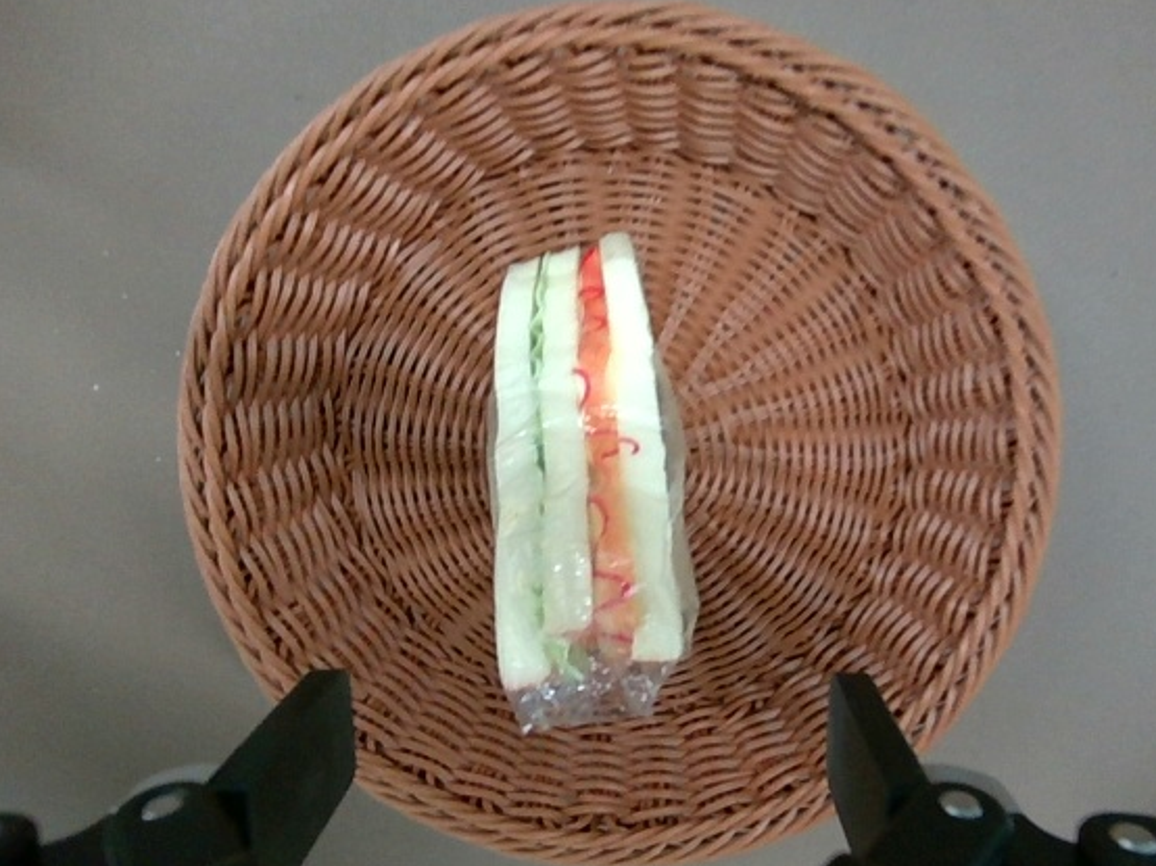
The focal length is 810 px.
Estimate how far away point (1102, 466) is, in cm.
32.4
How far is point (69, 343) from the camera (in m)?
0.314
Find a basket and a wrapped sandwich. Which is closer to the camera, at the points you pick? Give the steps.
Basket: pixel (860, 437), depth ~ 30.9 cm
Wrapped sandwich: pixel (585, 485), depth ~ 21.3 cm
Depths: 21.3 < 30.9
Closer: wrapped sandwich
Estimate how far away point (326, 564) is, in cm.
30.4
